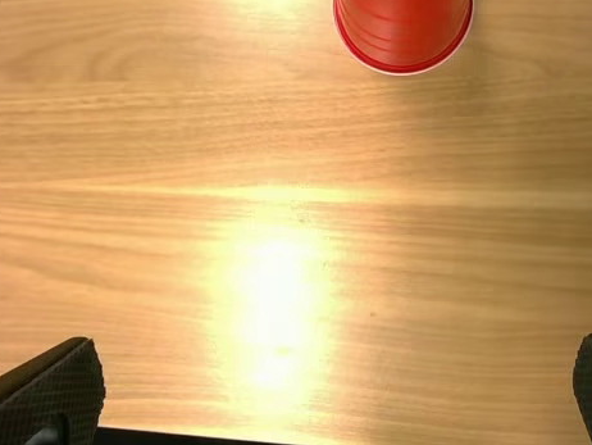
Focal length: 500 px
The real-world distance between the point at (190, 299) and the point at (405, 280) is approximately 155 mm.
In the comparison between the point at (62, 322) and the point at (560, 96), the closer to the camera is the point at (560, 96).
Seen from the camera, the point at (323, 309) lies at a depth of 356 mm.
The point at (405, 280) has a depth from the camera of 344 mm.
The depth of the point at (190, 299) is 374 mm.
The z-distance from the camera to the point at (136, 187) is 377 mm.
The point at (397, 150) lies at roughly 340 mm from the camera.
